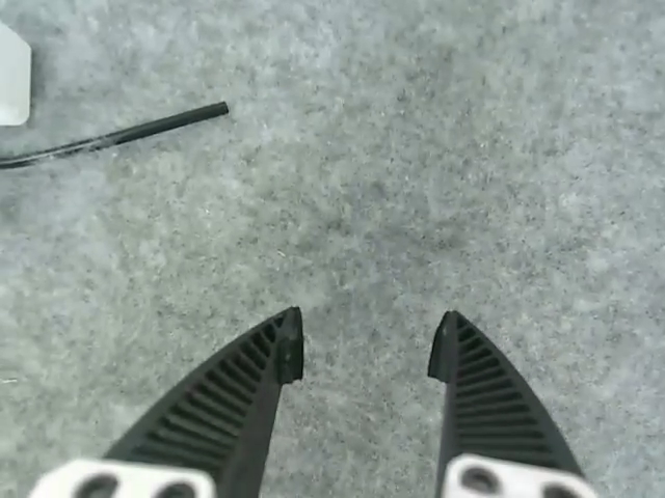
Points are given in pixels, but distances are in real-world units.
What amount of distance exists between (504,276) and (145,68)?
14.3cm

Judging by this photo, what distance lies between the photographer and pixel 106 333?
15.8 cm

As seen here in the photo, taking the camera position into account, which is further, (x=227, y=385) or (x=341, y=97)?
(x=341, y=97)

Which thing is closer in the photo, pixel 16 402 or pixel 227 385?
pixel 227 385

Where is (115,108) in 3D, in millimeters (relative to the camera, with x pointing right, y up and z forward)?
(-72, 46, 161)

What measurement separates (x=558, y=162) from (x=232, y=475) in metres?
0.15

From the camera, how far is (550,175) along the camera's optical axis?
0.555 ft

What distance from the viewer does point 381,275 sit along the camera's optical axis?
0.538ft

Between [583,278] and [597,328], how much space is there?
0.02m

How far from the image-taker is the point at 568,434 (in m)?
0.16

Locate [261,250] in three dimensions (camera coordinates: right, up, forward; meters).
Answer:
(-0.023, -0.002, 0.162)

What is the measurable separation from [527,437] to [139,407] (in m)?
0.12

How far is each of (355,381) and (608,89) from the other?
13.9cm

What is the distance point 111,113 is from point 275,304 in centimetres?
8.6

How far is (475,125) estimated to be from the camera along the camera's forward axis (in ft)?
0.55

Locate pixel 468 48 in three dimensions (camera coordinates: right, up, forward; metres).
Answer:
(0.050, 0.070, 0.169)

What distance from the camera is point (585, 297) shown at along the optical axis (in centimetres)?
16.7

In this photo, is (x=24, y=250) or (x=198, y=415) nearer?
(x=198, y=415)

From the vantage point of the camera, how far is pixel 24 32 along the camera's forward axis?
16.1 centimetres

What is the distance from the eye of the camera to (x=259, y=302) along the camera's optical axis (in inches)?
6.34

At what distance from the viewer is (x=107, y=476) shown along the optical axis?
73 mm
